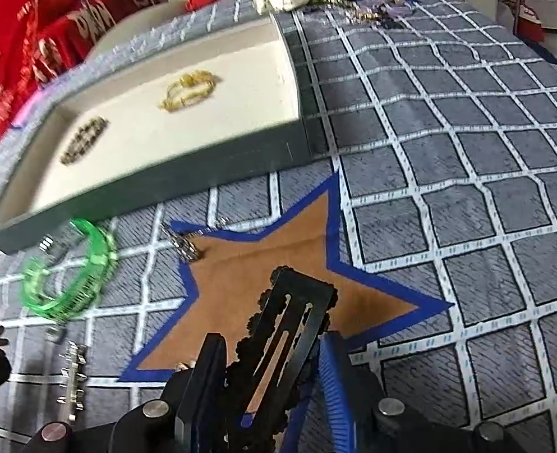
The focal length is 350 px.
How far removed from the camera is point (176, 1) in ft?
3.18

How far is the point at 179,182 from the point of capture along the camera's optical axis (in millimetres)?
210

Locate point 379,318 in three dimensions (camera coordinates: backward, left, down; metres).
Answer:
(-0.145, -0.045, 0.040)

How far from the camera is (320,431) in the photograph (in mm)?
122

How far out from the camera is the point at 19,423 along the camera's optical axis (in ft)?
0.49

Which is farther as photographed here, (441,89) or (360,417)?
(441,89)

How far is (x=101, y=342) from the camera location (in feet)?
0.57

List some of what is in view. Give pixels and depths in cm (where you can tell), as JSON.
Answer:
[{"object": "black hair clip", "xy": [286, 356], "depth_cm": 11.7}, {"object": "small chain", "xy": [185, 244]}]

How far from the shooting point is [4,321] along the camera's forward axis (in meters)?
0.20

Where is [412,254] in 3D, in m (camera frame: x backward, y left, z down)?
(-0.159, -0.065, 0.013)

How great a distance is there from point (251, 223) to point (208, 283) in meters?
0.04

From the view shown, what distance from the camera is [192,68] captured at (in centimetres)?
34.0

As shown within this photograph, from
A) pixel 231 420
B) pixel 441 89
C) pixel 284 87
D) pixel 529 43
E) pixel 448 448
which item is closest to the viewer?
pixel 448 448

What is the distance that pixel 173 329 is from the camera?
16.8cm

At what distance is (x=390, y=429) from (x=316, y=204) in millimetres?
138

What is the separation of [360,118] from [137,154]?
0.579 ft

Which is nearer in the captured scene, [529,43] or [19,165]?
[19,165]

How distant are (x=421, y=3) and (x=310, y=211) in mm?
358
